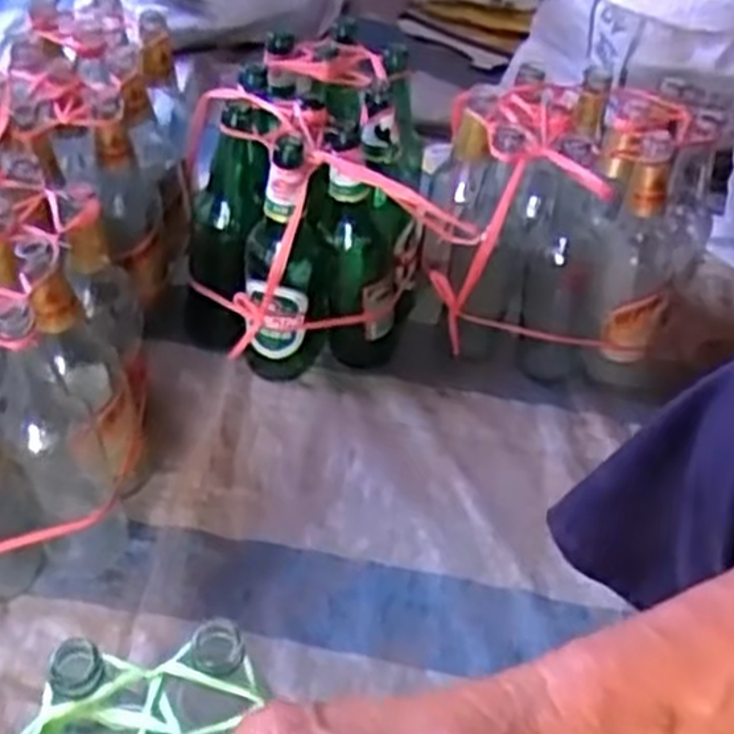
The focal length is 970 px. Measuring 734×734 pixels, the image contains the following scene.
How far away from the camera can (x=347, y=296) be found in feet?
3.01

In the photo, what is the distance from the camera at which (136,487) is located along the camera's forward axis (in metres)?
0.84

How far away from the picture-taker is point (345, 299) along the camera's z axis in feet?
3.02

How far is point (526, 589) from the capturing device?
81.5cm

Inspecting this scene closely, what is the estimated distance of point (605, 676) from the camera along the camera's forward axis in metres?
0.29

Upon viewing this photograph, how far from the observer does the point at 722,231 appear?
111.7 cm

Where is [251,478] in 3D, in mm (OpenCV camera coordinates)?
(-103, 99, 865)

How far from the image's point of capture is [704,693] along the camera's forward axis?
0.29 metres

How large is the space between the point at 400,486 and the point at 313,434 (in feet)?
0.31

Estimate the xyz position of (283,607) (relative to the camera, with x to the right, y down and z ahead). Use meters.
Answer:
(-0.068, 0.195, 0.791)

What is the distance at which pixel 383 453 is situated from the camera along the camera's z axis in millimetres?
895

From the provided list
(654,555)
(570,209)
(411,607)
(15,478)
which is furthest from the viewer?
(570,209)

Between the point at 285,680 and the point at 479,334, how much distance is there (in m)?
0.39

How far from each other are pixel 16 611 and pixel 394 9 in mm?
968

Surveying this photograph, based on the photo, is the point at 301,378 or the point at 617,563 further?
the point at 301,378

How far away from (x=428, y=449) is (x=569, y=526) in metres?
0.38

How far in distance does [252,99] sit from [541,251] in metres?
0.30

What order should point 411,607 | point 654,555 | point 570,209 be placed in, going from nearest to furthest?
1. point 654,555
2. point 411,607
3. point 570,209

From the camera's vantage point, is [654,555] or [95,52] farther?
[95,52]

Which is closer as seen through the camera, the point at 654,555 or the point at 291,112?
the point at 654,555

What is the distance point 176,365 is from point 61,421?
0.26 metres

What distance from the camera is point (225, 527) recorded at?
0.83m

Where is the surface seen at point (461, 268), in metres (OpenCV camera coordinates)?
(0.099, -0.103, 1.013)
